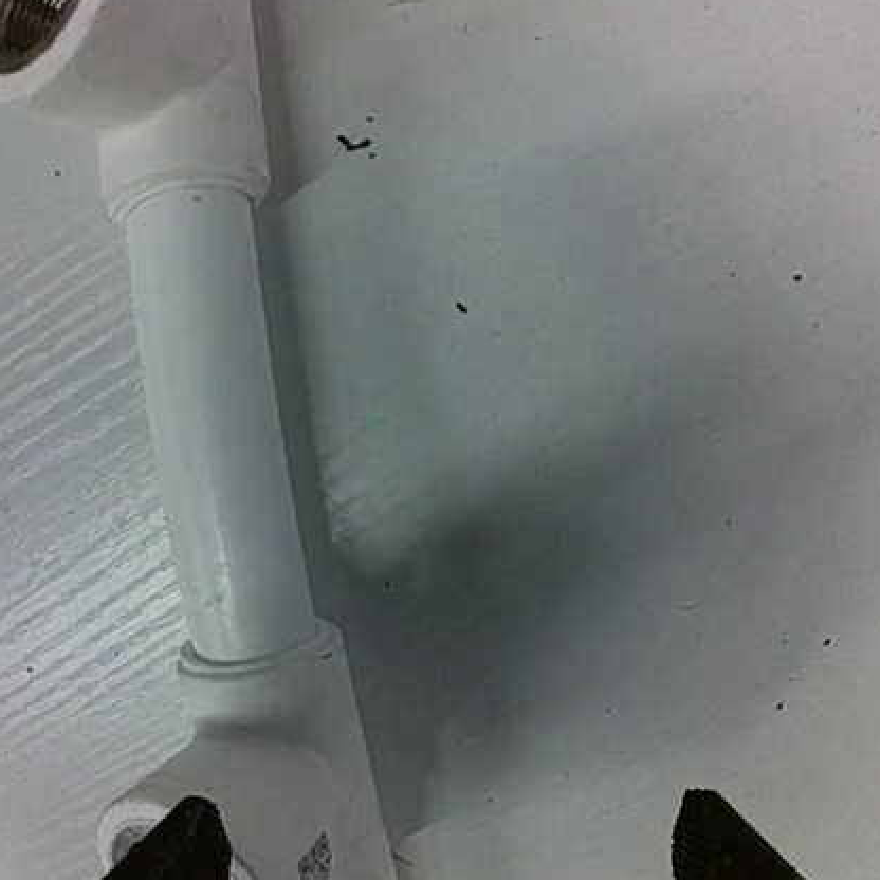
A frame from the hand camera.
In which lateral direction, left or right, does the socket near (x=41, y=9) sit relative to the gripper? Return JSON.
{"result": "left"}
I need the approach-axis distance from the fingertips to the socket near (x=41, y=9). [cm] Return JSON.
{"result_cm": 5.7}
